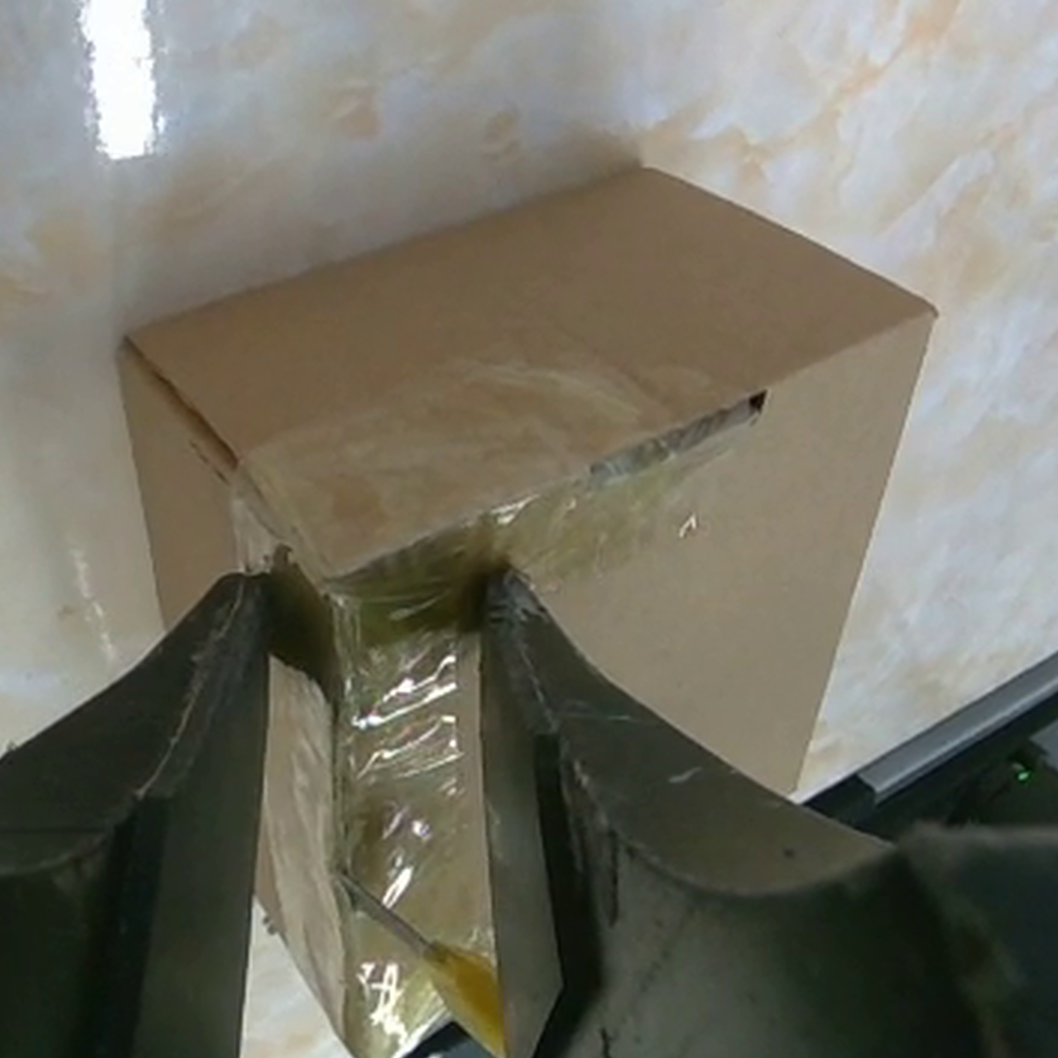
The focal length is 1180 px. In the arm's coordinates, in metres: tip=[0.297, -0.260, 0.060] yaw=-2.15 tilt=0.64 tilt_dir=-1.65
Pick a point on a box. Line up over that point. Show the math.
Box: pixel (618, 391)
Where the gripper would land: (370, 605)
Gap right in the picture ~ 0.035 m
Gap up in the picture ~ 0.021 m
Picture right, in the arm's axes = (cos(yaw), sin(yaw)) = (cos(-2.15), sin(-2.15)) = (-0.547, -0.837)
Picture up, in the arm's axes = (-sin(yaw), cos(yaw)) = (0.837, -0.547)
Move = gap right * picture right + gap up * picture up = 0.035 * (-0.547, -0.837) + 0.021 * (0.837, -0.547) = (-0.002, -0.041) m
Target = tip + move = (0.297, -0.260) + (-0.002, -0.041) = (0.295, -0.301) m
Length of the move = sqrt((-0.002)**2 + (-0.041)**2) = 0.041 m
Lined up before moving (within 0.02 m)? 0.041 >= 0.02, so no
